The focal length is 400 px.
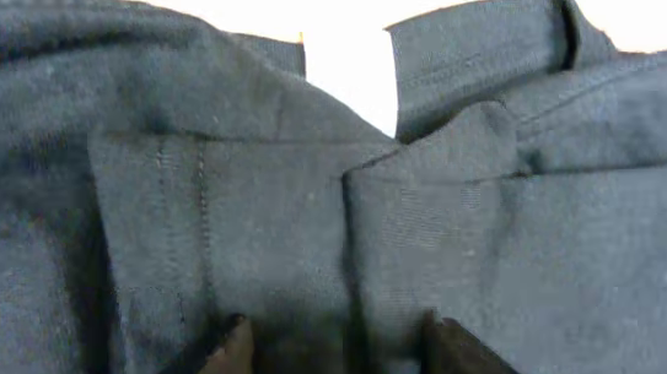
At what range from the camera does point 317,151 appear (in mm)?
95

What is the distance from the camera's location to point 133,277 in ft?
0.28

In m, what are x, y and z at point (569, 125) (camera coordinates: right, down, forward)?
(0.069, -0.018, 0.115)

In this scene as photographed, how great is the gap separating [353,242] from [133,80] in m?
0.06

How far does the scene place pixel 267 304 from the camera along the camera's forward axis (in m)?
0.09

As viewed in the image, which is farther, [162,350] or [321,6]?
[321,6]

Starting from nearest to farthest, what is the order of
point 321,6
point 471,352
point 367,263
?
point 471,352
point 367,263
point 321,6

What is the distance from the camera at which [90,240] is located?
89 millimetres

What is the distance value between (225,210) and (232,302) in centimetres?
2.1

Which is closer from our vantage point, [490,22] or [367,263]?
[367,263]

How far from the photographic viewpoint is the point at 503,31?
128 millimetres

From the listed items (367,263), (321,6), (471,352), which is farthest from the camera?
(321,6)

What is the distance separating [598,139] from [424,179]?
60 millimetres

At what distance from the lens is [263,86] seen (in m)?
0.10

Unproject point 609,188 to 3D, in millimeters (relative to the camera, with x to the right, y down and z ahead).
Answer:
(79, 0, 111)

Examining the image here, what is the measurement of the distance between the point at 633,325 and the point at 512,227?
4.8 cm

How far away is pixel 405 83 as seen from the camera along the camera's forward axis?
0.388 ft

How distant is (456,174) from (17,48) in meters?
0.10

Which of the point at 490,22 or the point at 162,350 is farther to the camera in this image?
the point at 490,22

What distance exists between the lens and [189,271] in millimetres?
86

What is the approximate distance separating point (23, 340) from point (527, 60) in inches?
6.01

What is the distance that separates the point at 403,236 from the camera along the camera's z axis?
0.10 m

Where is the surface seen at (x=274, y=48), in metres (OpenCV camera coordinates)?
(-0.016, -0.038, 0.111)
